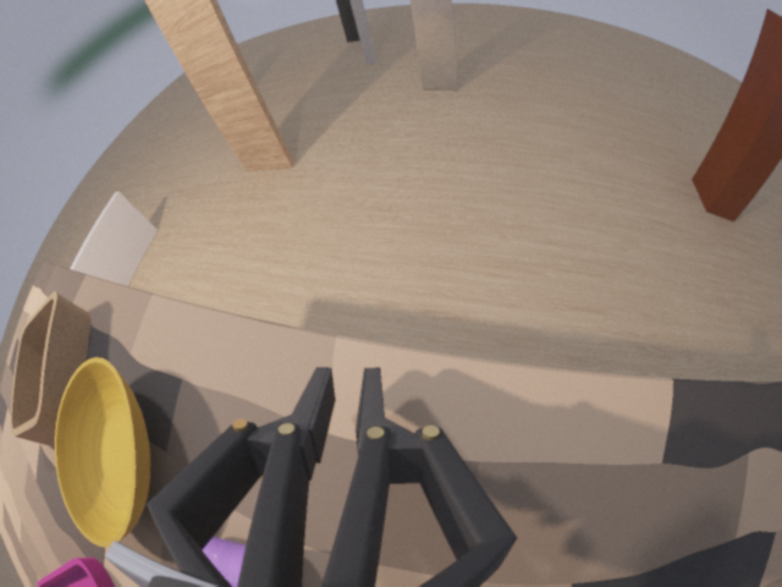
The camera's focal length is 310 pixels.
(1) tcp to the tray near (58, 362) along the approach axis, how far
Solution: 1.7 centimetres
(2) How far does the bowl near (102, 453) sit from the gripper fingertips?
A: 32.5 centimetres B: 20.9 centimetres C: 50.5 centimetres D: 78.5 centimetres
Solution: B
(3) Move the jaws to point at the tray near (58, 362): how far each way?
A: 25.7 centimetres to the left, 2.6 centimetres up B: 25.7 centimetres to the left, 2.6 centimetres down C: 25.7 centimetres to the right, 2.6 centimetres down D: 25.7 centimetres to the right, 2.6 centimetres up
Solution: B
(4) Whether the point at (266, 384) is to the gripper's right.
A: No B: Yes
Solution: A
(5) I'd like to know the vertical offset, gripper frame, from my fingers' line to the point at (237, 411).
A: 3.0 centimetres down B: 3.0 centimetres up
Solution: A
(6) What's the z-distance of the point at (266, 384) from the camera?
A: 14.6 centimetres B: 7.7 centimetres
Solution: A
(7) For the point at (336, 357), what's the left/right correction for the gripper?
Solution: 1.0 centimetres to the left
